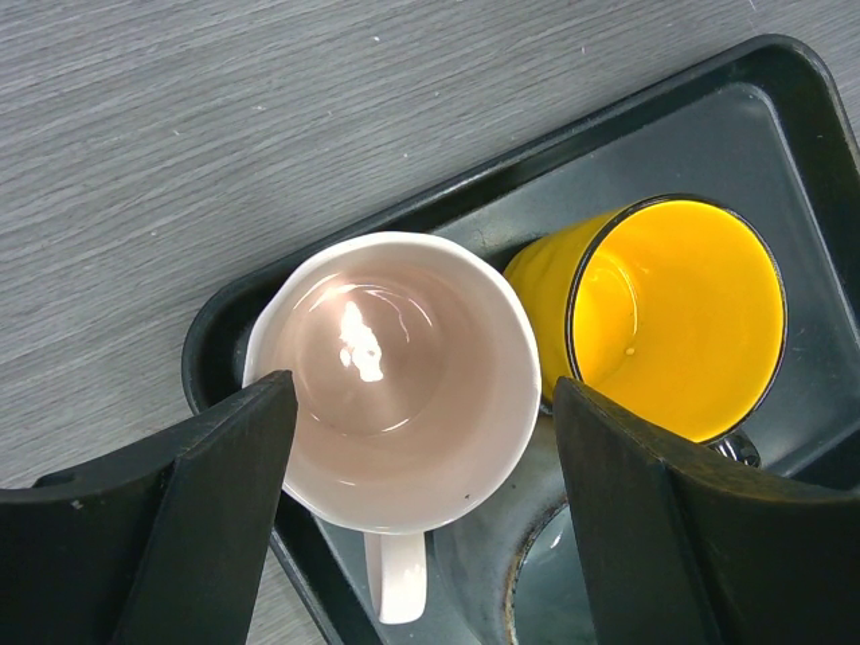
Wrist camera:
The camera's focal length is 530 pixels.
Input: Which horizontal direction in the camera image points from the cream-white cup at column 405, row 339 toward the yellow cup at column 652, row 298: left or right?
(a) right
(b) left
Output: (a) right
Input: Which would survive longer if the image were gradually cropped from the left: the yellow cup at column 652, row 298 or the cream-white cup at column 405, row 339?
(a) the cream-white cup
(b) the yellow cup
Output: (b) the yellow cup
Input: If this photo were rotated 90 degrees counterclockwise, would the black tray at column 747, row 131 end up nearer the bottom or top?
(a) top
(b) bottom
Output: (a) top
